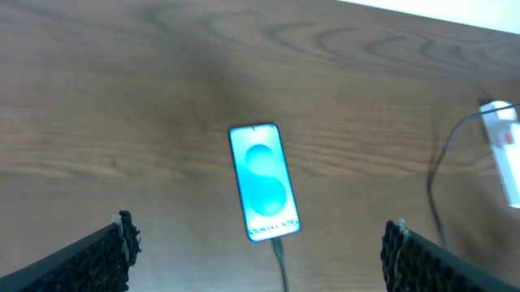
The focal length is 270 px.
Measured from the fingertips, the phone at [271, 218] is 11 inches away.
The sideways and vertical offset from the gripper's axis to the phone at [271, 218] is 1 inch to the right and 7 inches down.
